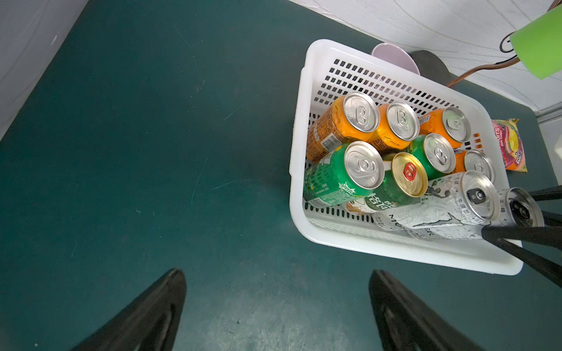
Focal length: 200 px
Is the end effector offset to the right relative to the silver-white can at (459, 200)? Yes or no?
No.
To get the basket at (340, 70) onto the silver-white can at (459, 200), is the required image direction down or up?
down
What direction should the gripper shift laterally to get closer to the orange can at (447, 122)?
right
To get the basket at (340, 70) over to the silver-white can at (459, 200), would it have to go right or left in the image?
right
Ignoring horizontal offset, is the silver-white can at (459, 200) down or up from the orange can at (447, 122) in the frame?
down
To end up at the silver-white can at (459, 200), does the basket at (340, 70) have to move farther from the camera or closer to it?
closer
